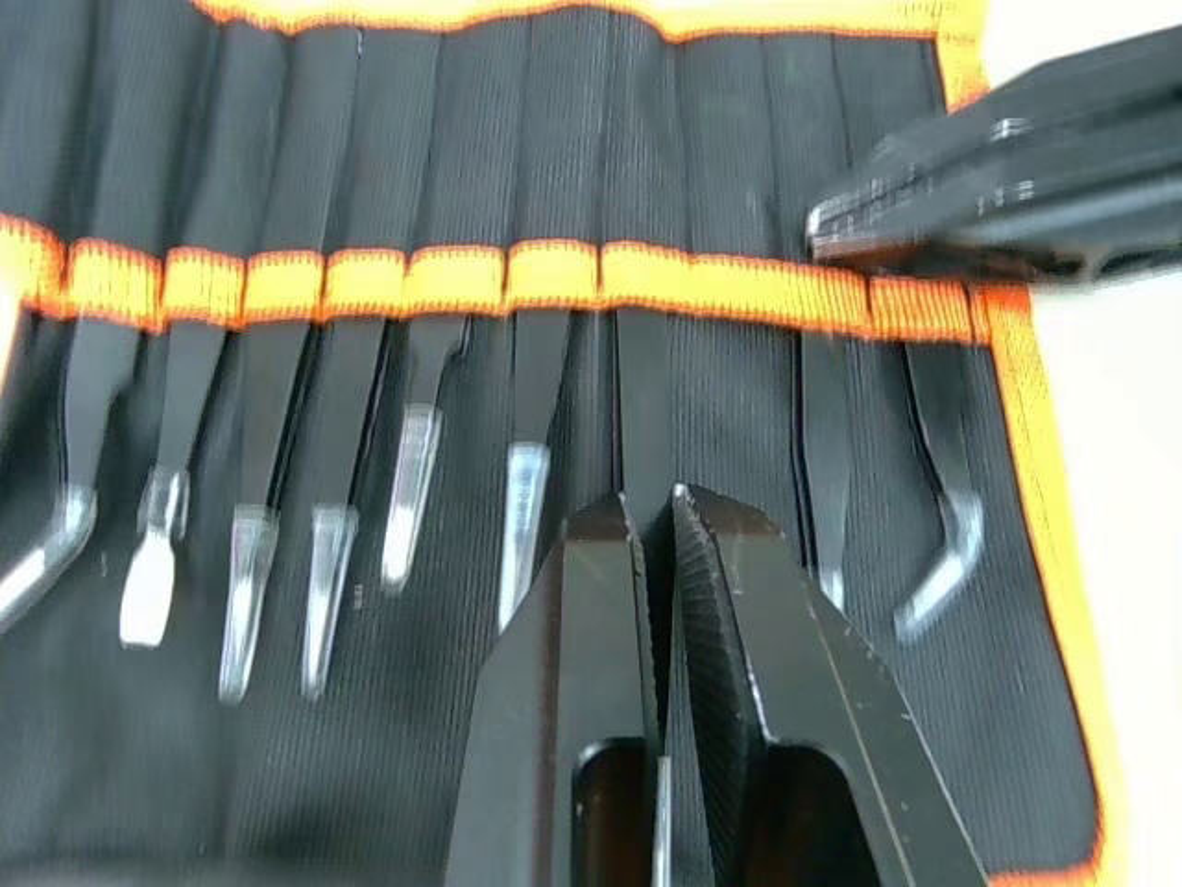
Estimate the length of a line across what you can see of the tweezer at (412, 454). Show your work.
Actual size ~ 4.2 cm
Opposite edges: (386, 589), (440, 317)
Apparent size = sqrt((440 - 386)**2 + (589 - 317)**2) = 277 px
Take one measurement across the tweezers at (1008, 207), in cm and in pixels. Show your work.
Actual size ~ 2.9 cm
Opposite edges: (987, 97), (1022, 280)
Apparent size = sqrt((1022 - 987)**2 + (280 - 97)**2) = 186 px
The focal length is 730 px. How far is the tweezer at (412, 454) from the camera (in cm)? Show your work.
Depth = focal length * actual size / apparent size = 730 * 4.2 / 277 = 11.1 cm
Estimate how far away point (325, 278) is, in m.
0.118
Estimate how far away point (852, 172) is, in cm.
12.4
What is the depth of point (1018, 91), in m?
0.108
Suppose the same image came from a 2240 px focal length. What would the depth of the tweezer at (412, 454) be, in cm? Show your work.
Depth = focal length * actual size / apparent size = 2240 * 4.2 / 277 = 34.0 cm
